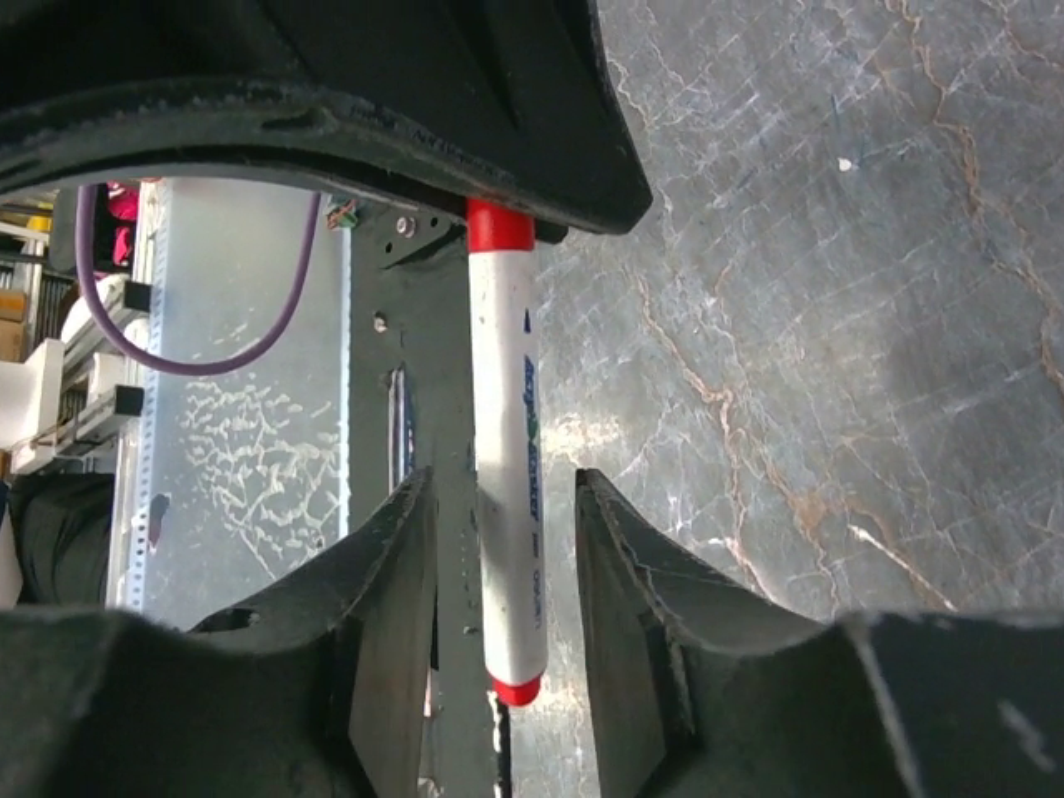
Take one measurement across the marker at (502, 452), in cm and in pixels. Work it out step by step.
Real size ≈ 1.3 cm
Endpoints: (474, 453), (539, 451)
Apparent size = sqrt((539 - 474)^2 + (453 - 451)^2) = 65 px
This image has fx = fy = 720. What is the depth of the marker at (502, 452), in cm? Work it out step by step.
Depth = focal length * real size / apparent size = 720 * 1.3 / 65 = 14.4 cm
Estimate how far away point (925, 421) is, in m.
0.19
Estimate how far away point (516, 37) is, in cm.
11.5
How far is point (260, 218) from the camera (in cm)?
54.0
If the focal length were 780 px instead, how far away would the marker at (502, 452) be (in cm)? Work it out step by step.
Depth = focal length * real size / apparent size = 780 * 1.3 / 65 = 15.6 cm
